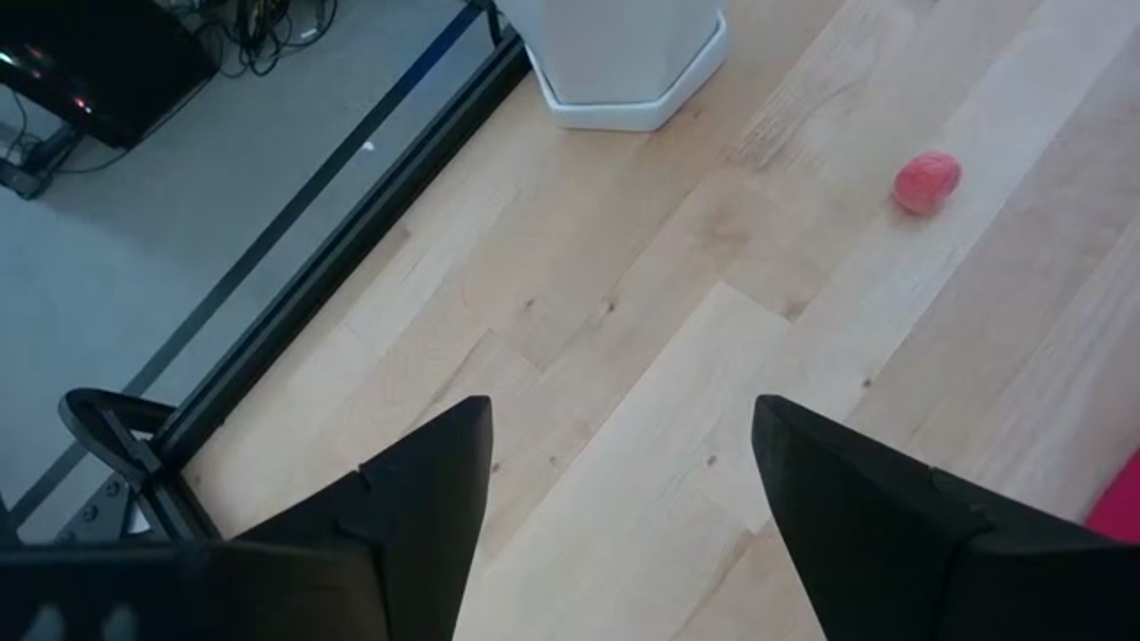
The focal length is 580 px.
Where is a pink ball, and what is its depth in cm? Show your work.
Pixel: (928, 178)
Opposite edges: (908, 163), (945, 199)
Apparent span = sqrt((945 - 908)^2 + (199 - 163)^2) = 52 px
Actual span: about 2.7 cm
Distance = focal length * actual span / apparent span = 580 * 2.7 / 52 = 30.1 cm
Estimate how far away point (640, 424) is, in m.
0.307
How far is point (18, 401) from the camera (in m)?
1.719
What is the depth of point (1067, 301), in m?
0.268
